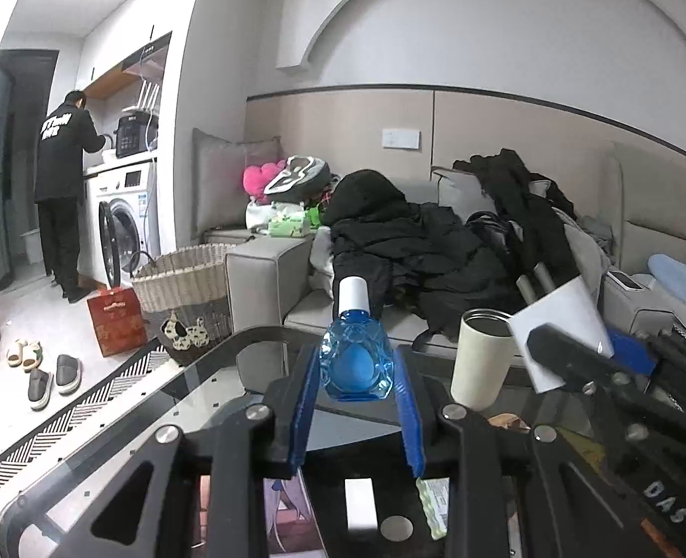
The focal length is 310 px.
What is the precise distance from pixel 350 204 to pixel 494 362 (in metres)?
0.853

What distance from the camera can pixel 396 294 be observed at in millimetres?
865

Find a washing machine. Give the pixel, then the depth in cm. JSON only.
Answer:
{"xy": [125, 222], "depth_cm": 124.8}

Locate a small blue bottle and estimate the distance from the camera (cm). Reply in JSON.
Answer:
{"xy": [357, 360], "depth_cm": 12.0}

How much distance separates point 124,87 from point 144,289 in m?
2.268

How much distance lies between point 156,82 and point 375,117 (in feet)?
4.470

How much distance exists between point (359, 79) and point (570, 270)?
50.81 inches

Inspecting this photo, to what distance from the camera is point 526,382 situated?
441 millimetres

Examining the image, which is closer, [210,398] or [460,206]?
[210,398]

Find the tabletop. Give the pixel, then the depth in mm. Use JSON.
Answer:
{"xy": [135, 422], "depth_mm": 320}

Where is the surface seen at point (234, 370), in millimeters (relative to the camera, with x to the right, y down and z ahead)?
(-189, 158, 493)

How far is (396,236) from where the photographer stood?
99.9 centimetres

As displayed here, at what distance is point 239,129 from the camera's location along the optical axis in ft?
4.897

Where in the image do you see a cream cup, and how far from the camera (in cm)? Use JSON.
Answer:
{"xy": [481, 360], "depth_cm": 34.4}

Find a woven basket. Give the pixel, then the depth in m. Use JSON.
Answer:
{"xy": [185, 287], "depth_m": 0.987}

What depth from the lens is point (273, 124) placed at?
1.488 metres

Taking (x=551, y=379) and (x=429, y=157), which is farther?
(x=429, y=157)

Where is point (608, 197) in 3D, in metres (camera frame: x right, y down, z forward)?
(1.198, -0.365, 0.958)

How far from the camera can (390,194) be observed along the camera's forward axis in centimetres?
109.0

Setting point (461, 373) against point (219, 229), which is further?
point (219, 229)

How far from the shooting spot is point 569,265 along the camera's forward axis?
0.652 meters

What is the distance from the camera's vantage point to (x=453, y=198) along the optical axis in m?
1.023

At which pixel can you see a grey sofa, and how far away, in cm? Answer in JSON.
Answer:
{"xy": [269, 272], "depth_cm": 81.0}
